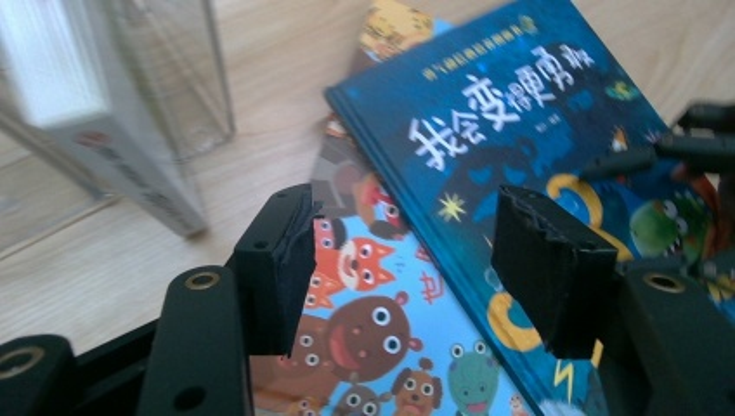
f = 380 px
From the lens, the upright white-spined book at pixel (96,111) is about 3.5 in away.
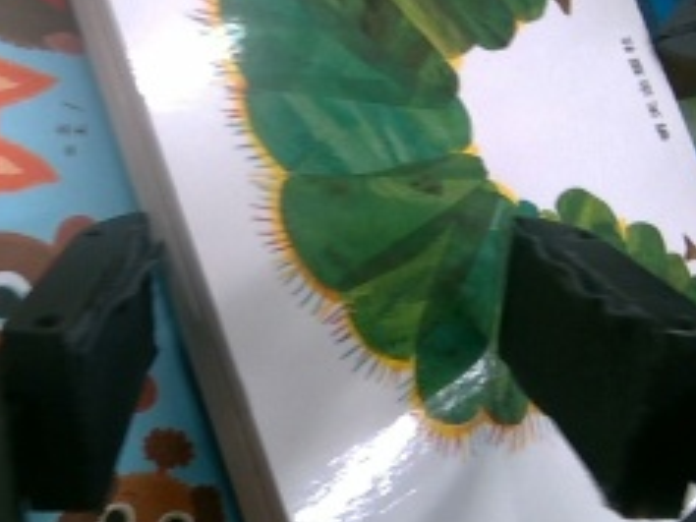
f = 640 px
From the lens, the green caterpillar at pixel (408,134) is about 4.4 in away.
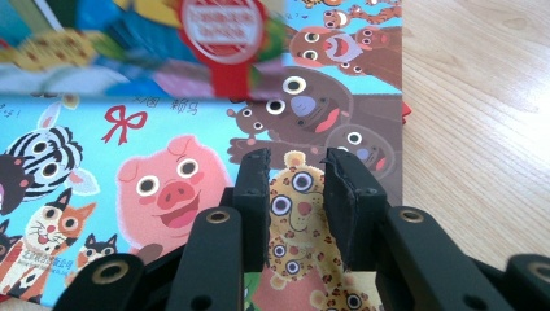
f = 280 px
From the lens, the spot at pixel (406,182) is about 5.4 in away.
